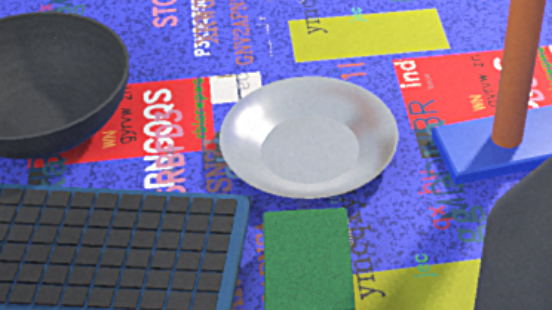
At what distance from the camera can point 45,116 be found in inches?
35.45

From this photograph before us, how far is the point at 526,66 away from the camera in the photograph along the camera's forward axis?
0.763m

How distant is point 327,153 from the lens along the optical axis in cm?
84.8

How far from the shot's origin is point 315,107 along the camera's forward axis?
886 mm

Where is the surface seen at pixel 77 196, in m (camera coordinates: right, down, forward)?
(-0.156, 0.033, 0.810)

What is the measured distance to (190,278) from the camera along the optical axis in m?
0.743

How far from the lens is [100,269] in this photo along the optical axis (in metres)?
0.754

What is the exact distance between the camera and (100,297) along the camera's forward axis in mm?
735

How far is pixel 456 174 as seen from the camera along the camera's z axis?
2.653ft

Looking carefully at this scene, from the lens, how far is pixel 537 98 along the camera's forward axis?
89.1cm
